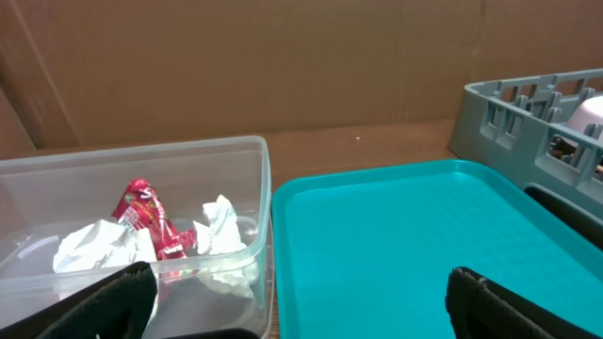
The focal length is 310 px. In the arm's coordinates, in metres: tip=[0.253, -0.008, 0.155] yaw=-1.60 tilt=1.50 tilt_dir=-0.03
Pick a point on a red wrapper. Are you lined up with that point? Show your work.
Red wrapper: pixel (138, 213)
Going straight down, the gripper lands: below the image
Error right in the image ~ -0.185 m
Error up in the image ~ 0.199 m
Image right, in the arm's axes = (cos(yaw), sin(yaw)) = (cos(-1.60), sin(-1.60)) = (-0.029, -1.000)
Image up, in the arm's axes = (-sin(yaw), cos(yaw)) = (1.000, -0.029)
Move = error right * image right + error up * image up = -0.185 * (-0.029, -1.000) + 0.199 * (1.000, -0.029) = (0.204, 0.179) m
Target = tip + move = (0.253, -0.008) + (0.204, 0.179) = (0.457, 0.171) m
Length of the move = sqrt(0.204**2 + 0.179**2) = 0.271 m
Lined up (within 0.02 m)? 0.271 >= 0.02, so no
